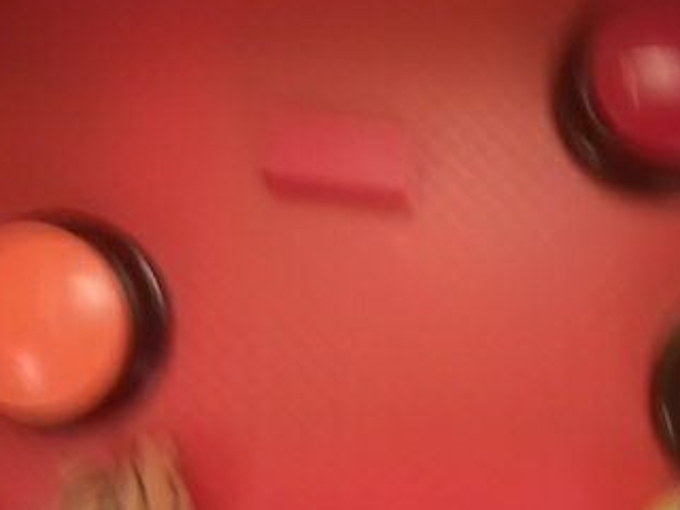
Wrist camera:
Prompt: From the camera, how far is the spot at pixel (154, 98) in inches? Answer in JSON.
Response: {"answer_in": 12.7}

Prompt: The spot at pixel (542, 145) closer than 23 in to the lens? Answer in JSON.
Response: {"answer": true}

Prompt: How far back from the lens is the spot at pixel (668, 181) in inches? Answer in JSON.
Response: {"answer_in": 11.5}

Prompt: What's the depth of the spot at pixel (634, 362) in this frame in inches? Answer in JSON.
Response: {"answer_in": 11.4}

Prompt: Depth to the spot at pixel (302, 88), please. Use inches. Answer in JSON.
Response: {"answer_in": 12.5}

Prompt: What's the camera's distance to the spot at pixel (324, 222) in inches? Answer in JSON.
Response: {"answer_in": 12.1}

